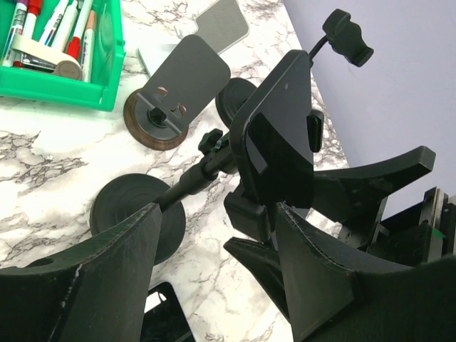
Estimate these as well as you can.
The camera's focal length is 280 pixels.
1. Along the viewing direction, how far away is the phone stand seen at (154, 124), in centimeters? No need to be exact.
Estimated at 37 cm.
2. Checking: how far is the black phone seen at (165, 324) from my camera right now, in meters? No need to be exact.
Close to 0.32 m.
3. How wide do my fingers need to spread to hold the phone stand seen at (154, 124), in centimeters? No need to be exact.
Roughly 7 cm.
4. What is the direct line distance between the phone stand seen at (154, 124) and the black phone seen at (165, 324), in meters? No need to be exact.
Estimated: 0.25 m.
